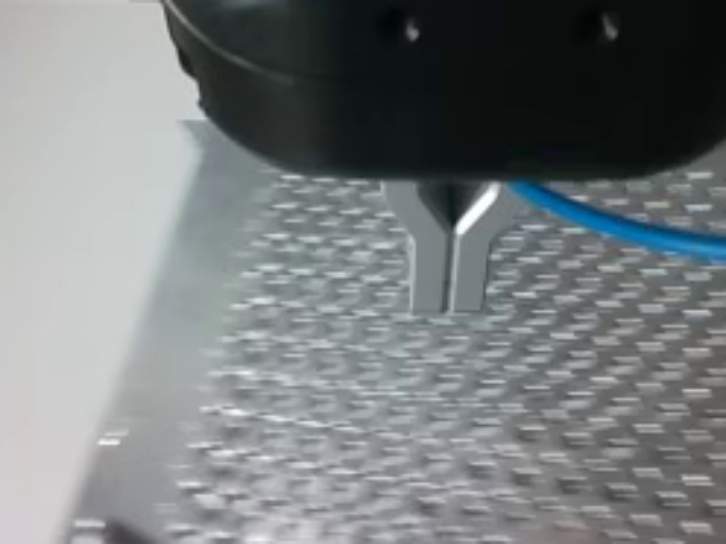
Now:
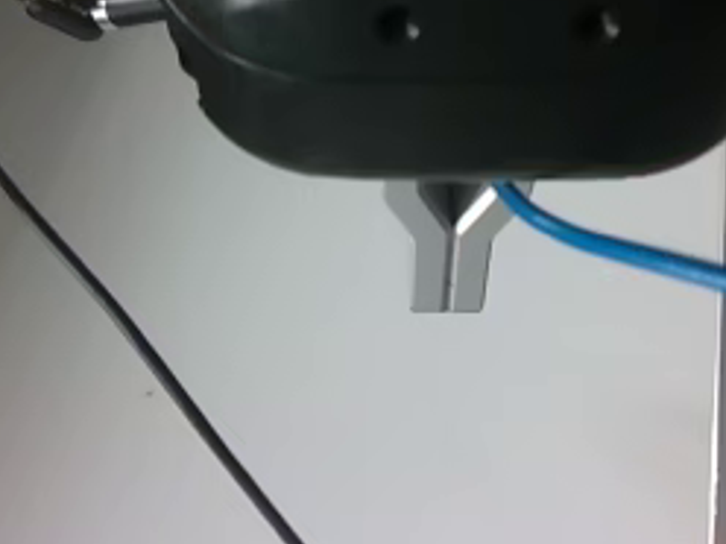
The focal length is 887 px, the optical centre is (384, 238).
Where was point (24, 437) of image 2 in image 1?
out of view
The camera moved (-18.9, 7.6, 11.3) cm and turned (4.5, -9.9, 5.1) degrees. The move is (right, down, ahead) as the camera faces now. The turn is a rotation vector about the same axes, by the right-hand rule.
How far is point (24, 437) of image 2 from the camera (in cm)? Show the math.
In image 1: out of view, so can't triangulate
Depth by eye ≈ 161.5 cm
